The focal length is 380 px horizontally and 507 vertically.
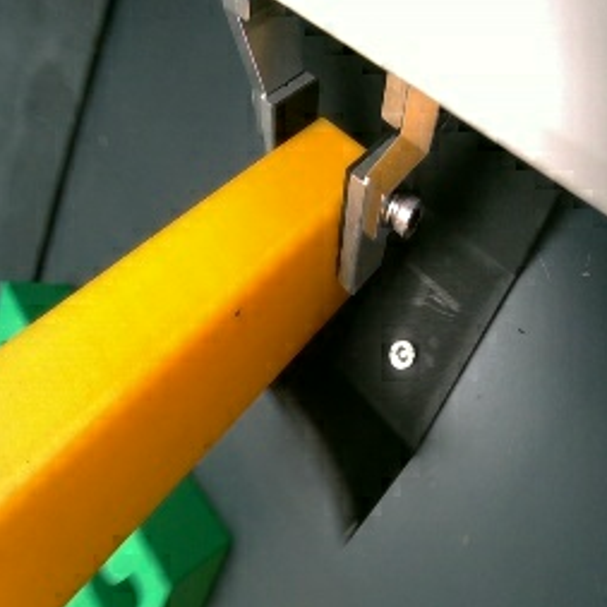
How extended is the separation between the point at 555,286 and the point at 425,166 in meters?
0.062

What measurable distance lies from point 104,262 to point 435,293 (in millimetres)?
260

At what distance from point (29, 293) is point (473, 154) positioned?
0.321m

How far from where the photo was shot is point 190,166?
254 mm

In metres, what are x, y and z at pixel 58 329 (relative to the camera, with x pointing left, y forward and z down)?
(0.068, 0.102, 0.006)

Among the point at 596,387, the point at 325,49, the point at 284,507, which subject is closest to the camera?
the point at 596,387

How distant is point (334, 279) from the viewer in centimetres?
15.2

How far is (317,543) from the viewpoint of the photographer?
20.2 cm

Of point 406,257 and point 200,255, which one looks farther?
point 406,257

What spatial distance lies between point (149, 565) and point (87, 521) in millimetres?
114

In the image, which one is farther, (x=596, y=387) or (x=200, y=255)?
(x=596, y=387)

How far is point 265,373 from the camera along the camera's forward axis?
0.464 feet

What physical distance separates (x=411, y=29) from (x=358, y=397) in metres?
0.130

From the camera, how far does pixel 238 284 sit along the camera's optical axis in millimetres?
114

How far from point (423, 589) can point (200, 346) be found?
141mm

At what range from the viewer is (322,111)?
188 millimetres

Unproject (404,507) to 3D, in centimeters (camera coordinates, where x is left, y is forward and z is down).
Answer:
(-4.8, 17.8, 7.3)

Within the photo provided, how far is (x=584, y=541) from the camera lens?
14.4 centimetres

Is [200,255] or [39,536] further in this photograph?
[200,255]

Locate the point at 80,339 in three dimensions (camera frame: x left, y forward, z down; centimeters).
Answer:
(6.1, 10.1, 0.7)

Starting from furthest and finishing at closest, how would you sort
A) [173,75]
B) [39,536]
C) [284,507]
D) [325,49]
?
[173,75] → [284,507] → [325,49] → [39,536]

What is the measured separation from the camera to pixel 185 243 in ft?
0.393

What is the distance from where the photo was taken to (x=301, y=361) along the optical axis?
0.171 m
